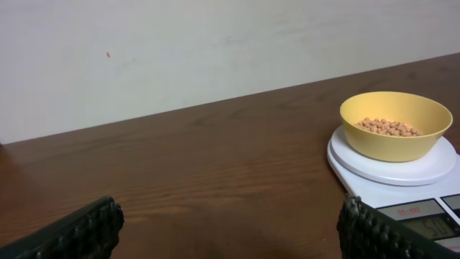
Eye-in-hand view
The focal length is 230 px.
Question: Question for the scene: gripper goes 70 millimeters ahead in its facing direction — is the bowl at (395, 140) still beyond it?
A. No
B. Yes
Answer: B

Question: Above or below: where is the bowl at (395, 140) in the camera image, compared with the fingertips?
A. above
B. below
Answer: A

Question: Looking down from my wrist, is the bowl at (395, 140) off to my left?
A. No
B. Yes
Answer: A

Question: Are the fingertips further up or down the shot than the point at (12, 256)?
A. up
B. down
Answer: A

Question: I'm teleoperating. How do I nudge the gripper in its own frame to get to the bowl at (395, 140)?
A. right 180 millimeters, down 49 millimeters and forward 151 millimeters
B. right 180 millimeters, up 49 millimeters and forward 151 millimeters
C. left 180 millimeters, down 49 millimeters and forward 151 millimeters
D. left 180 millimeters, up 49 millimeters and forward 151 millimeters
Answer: A

